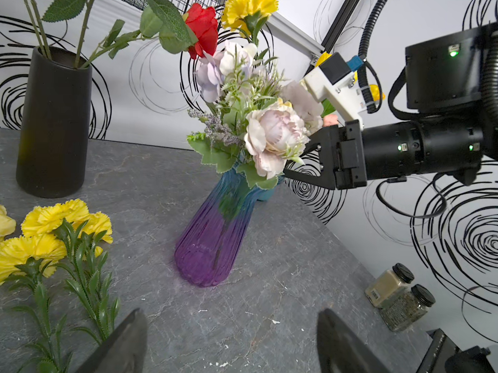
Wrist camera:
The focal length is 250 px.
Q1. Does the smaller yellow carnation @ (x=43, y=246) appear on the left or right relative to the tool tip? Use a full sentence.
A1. To bring the tool in line with the smaller yellow carnation @ (x=43, y=246), nudge it left.

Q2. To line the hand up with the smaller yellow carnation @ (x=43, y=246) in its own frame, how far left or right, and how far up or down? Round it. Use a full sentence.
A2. To center the smaller yellow carnation @ (x=43, y=246) on the tool axis, the gripper moves 0.23m left and 0.12m down.

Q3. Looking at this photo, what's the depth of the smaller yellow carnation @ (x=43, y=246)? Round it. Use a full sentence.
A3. The smaller yellow carnation @ (x=43, y=246) lies at roughly 0.30m from the camera.

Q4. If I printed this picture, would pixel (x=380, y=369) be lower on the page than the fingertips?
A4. Yes.

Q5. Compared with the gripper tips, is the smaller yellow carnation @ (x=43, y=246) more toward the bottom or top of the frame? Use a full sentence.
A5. The smaller yellow carnation @ (x=43, y=246) is closer to the top edge than the gripper tips.

